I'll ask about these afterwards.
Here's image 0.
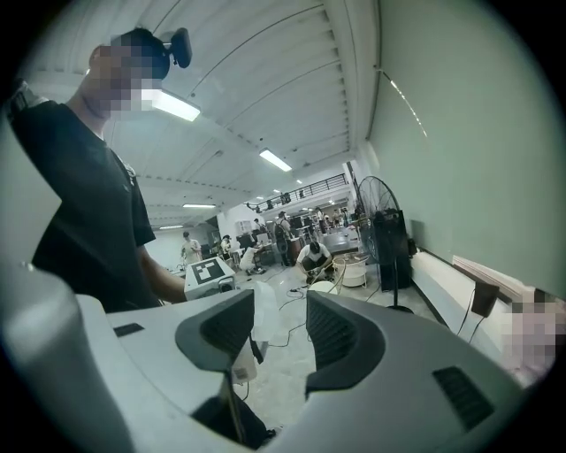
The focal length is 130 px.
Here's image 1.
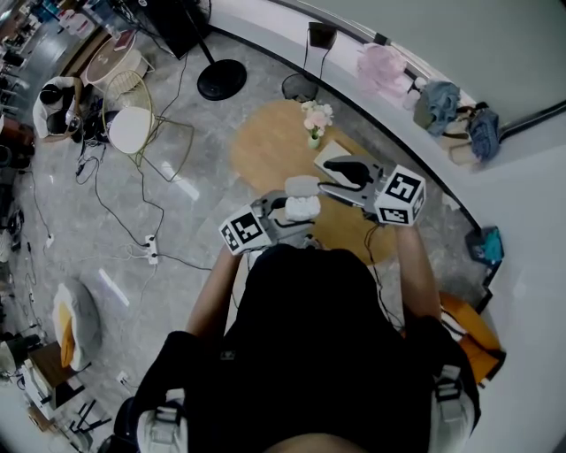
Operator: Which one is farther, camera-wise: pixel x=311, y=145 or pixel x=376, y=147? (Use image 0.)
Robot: Of the pair pixel x=311, y=145 and pixel x=376, y=147, the one farther out is pixel x=311, y=145.
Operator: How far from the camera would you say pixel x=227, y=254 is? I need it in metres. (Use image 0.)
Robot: Along the camera's viewing axis, pixel x=227, y=254 is 4.73 m out.
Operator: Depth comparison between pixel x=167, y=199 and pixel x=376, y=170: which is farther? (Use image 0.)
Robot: Given pixel x=167, y=199 and pixel x=376, y=170, the farther one from the lens is pixel x=167, y=199.
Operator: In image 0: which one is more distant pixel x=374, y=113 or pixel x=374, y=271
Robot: For pixel x=374, y=113 versus pixel x=374, y=271, the deeper object is pixel x=374, y=271.
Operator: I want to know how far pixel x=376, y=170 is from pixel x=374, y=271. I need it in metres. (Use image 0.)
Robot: Pixel x=376, y=170 and pixel x=374, y=271 sit about 2.14 m from each other.
